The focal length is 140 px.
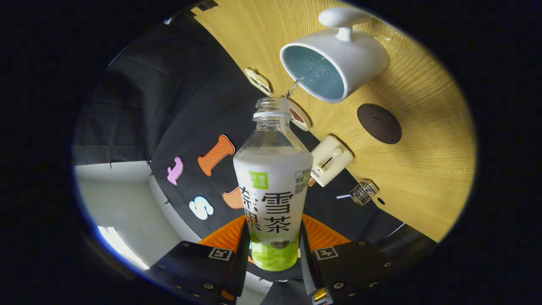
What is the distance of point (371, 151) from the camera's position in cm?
26.1

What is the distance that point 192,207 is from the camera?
92.3cm

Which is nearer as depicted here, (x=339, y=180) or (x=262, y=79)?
(x=262, y=79)

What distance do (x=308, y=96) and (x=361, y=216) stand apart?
2.486ft

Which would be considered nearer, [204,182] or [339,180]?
[339,180]

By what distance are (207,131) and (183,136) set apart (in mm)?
288

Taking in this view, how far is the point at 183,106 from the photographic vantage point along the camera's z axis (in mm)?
945

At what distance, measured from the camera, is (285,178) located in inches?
3.11

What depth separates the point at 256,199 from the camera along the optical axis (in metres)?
0.09

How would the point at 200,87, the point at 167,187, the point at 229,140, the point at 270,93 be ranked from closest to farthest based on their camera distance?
the point at 270,93 < the point at 229,140 < the point at 200,87 < the point at 167,187

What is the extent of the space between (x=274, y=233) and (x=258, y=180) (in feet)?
0.18

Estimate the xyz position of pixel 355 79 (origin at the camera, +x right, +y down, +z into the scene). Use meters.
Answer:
(0.057, -0.063, 0.070)

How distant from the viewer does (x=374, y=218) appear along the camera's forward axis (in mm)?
589

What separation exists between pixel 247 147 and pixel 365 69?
0.371 feet

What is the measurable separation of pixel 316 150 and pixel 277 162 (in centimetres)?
35.1

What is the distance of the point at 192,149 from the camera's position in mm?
890

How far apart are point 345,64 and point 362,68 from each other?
20 mm

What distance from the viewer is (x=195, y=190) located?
89.3 cm

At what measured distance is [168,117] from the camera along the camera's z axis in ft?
3.29

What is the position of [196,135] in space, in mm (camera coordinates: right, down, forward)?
(-570, -189, 878)

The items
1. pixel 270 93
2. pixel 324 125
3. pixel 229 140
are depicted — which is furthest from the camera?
pixel 229 140

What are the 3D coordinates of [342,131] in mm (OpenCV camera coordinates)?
(172, -78, 321)
